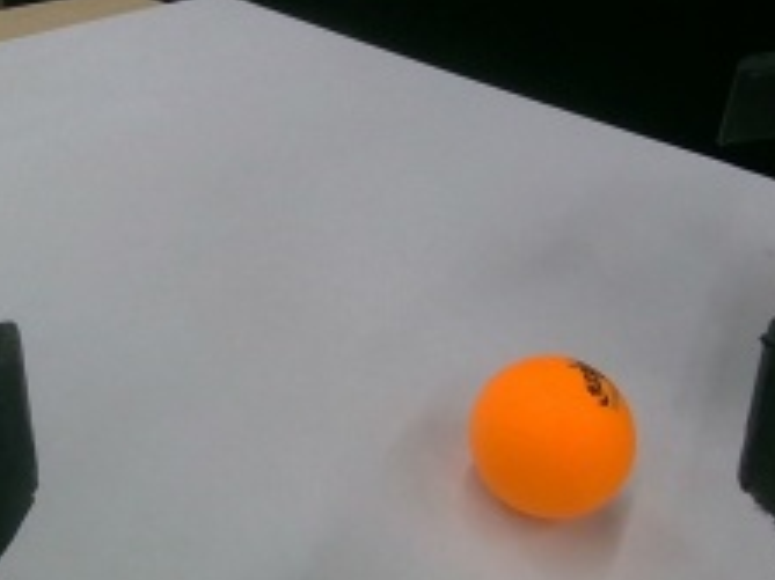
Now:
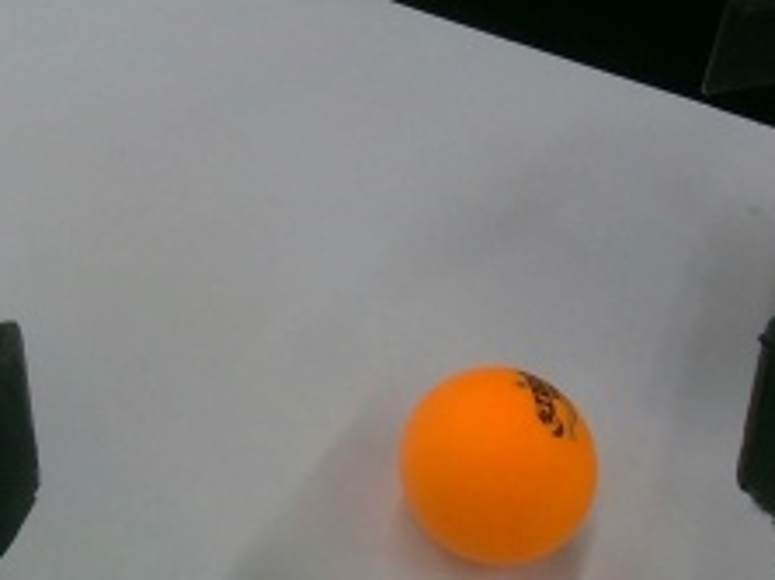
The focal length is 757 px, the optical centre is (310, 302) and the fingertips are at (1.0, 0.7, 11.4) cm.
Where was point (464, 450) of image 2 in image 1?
[526, 417]
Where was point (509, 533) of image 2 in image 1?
[563, 491]
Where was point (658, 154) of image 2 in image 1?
[681, 202]
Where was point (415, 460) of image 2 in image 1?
[482, 431]
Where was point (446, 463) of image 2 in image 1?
[510, 433]
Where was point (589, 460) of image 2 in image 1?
[629, 426]
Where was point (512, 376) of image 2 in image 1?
[564, 360]
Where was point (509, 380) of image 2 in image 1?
[562, 363]
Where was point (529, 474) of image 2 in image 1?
[580, 440]
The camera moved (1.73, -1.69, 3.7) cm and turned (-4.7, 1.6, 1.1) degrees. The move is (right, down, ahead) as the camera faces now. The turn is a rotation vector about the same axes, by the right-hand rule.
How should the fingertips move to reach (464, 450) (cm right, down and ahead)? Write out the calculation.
Match in image 1: (526, 417)
Lens distortion: small
Without the rotation = (526, 417) rotated by (4.7, -1.6, -1.1) degrees = (503, 350)
Disparity in y = 350 - 450 = -100 px
Pixels from centre = 350 - 302 = 48 px
Depth = (focal length × move down - pixels from centre × move ahead) / disparity = (757 × (-1.69) - 48 × 3.7) / (-100) = (-1279.33 - 177.6) / (-100) = -1456.93 / (-100) = 14.6 cm
Right of the camera = (x - centre x) × depth / focal length = (464 - 310) × 14.6 / 757 = 3.0 cm
Down from the camera = (y - centre y) × depth / focal length = (450 - 302) × 14.6 / 757 = 2.9 cm
From the fingertips = (right, down, depth) - fingertips = (3.0, 2.9, 14.6) - (1.0, 0.7, 11.4) = (2.0, 2.2, 3.2) cm
Between the fingers? no
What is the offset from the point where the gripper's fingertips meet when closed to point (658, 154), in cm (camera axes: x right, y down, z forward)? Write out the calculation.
Match in image 1: (681, 202)
Lens distortion: small
Without the rotation = (681, 202) rotated by (4.7, -1.6, -1.1) degrees = (658, 133)
Disparity in y = 133 - 154 = -21 px
Pixels from centre = 133 - 302 = -169 px
Depth = (focal length × move down - pixels from centre × move ahead) / disparity = (757 × (-1.69) - (-169) × 3.7) / (-21) = (-1279.33 - (-625.3)) / (-21) = -654.03 / (-21) = 31.1 cm
Right of the camera ≈ 14.5 cm
Down from the camera ≈ -6.2 cm
From the fingertips = (right, down, depth) - fingertips = (14.5, -6.2, 31.1) - (1.0, 0.7, 11.4) = (13.5, -6.9, 19.7) cm
Between the fingers? no
